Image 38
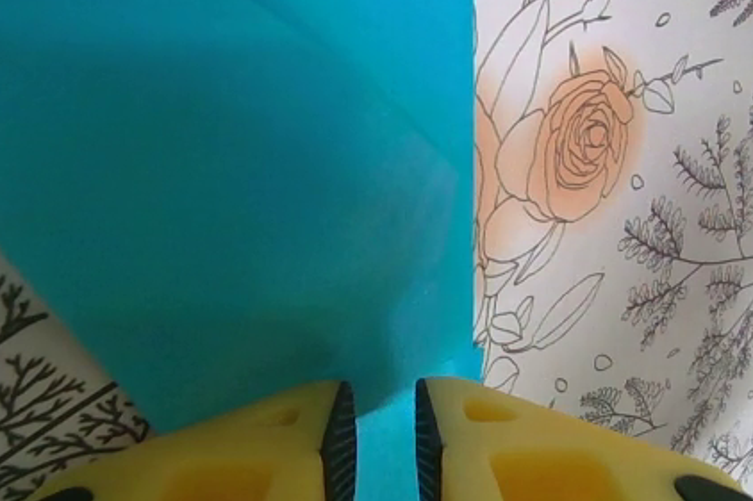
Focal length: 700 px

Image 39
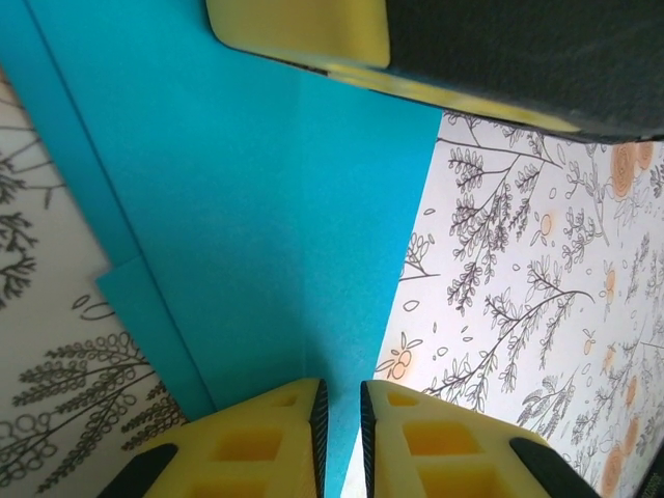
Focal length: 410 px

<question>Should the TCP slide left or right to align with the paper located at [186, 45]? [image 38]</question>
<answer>Left.</answer>
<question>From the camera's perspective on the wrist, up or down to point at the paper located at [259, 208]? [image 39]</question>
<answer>Up.</answer>
